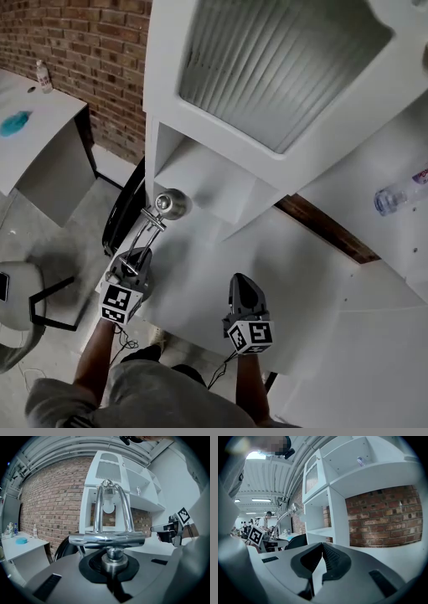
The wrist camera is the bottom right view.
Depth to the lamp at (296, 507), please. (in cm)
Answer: Approximately 24.8 cm.
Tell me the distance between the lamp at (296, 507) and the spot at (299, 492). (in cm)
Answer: That's roughly 149.6 cm.
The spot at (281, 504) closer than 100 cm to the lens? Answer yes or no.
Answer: No
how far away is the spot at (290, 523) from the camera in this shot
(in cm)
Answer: 195.8 cm.
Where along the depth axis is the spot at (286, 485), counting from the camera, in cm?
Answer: Somewhere near 132.1 cm.
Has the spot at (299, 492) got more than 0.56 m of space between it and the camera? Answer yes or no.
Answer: Yes
